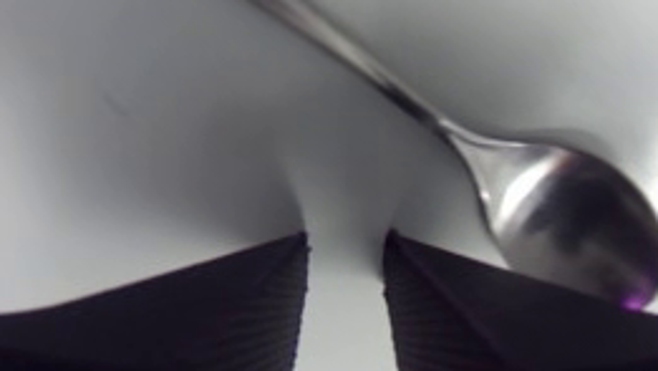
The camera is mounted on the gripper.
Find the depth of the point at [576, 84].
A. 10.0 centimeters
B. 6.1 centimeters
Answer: A
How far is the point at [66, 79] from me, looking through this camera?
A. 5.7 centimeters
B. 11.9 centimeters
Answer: B
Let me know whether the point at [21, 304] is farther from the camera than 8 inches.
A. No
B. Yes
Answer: A
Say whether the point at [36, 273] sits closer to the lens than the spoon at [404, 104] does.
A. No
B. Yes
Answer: A
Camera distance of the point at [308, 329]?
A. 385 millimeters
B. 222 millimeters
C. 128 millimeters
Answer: C
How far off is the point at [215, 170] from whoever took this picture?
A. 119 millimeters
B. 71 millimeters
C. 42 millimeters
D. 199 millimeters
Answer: A
